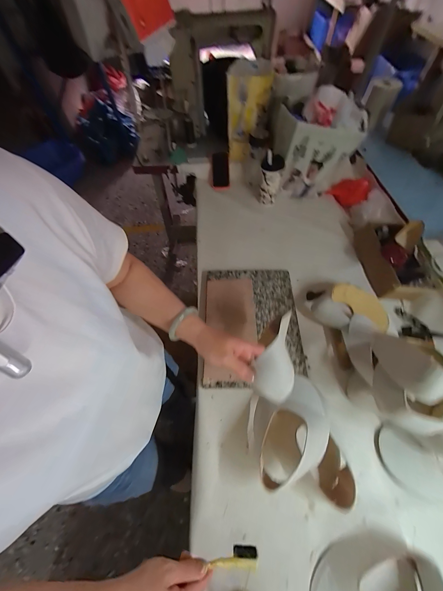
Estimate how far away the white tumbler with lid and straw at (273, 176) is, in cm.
91.7
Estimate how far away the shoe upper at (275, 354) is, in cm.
40.1
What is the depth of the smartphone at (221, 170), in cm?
103.6
